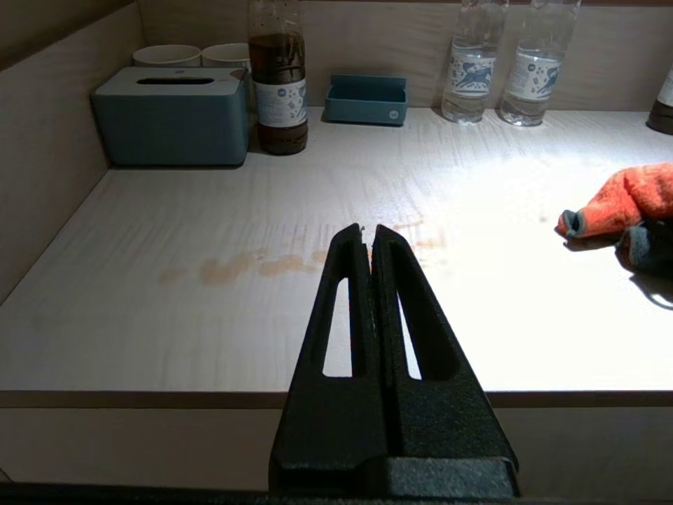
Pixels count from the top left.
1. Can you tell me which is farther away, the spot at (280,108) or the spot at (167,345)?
the spot at (280,108)
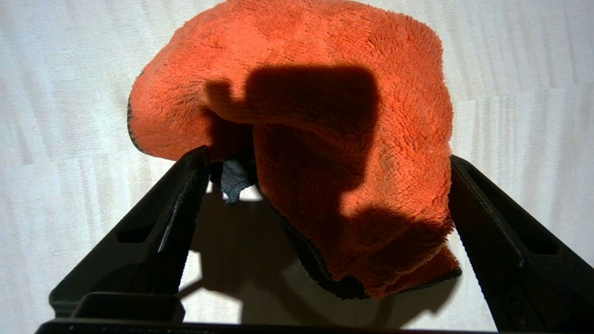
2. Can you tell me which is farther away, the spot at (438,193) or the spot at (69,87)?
the spot at (69,87)
